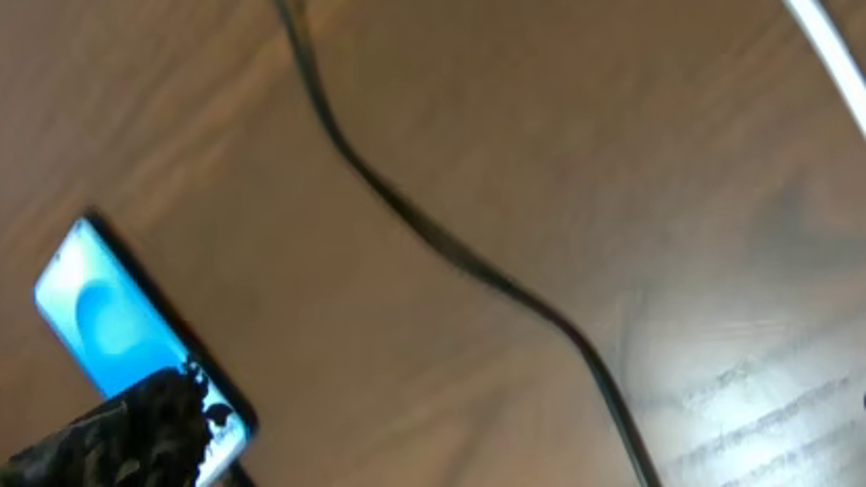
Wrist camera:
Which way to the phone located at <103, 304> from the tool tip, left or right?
Should be left.

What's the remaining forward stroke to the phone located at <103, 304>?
23.4 centimeters ahead.

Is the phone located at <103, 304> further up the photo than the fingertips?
Yes.

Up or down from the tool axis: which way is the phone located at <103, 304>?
Move down.

